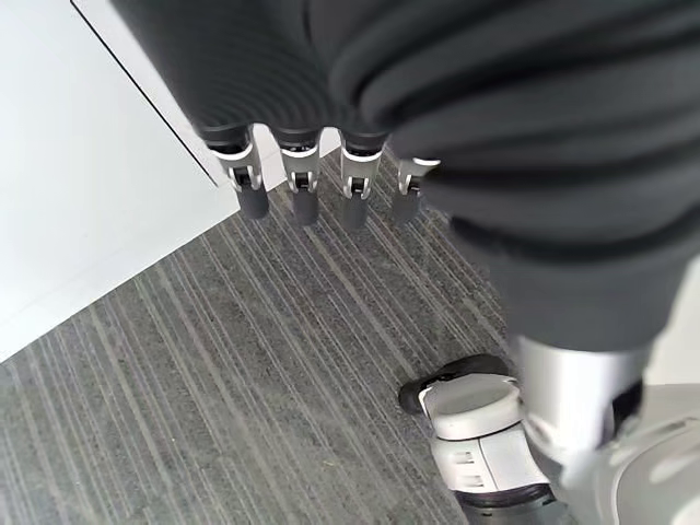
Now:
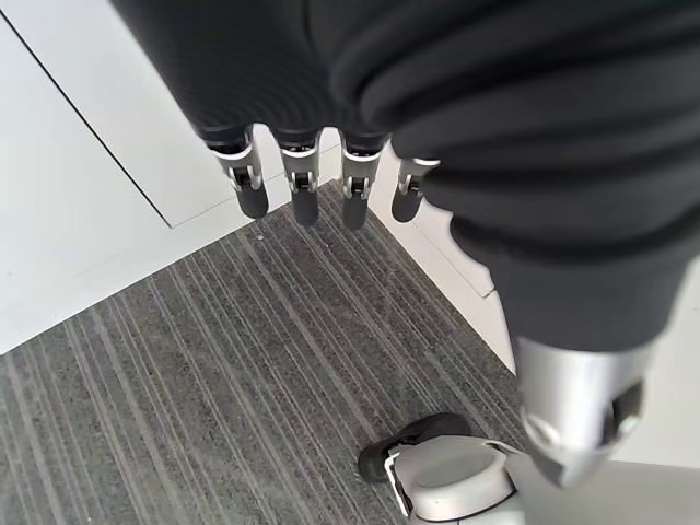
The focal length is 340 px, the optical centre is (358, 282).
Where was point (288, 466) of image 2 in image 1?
[336, 398]
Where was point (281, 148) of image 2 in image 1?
on the gripper
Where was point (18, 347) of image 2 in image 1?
[98, 300]
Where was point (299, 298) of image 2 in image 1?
[338, 250]
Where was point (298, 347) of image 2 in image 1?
[339, 296]
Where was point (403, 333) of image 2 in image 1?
[441, 280]
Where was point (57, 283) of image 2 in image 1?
[125, 243]
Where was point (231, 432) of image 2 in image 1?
[284, 370]
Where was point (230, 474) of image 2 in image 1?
[286, 404]
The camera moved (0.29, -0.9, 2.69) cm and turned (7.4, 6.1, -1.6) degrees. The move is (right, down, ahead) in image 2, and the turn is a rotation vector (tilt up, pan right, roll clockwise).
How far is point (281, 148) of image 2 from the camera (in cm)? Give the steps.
Match in image 1: it moves with the camera, so can't triangulate
Depth by eye ~ 13.6 cm
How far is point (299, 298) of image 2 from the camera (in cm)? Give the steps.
Match in image 1: (338, 250)
Lens distortion: small
Corrected for the turn = (338, 250) rotated by (-7.4, -6.1, 1.6) degrees = (302, 293)
Parallax in y = 293 - 298 = -5 px, too small to triangulate
Depth by eye ~ 65.9 cm
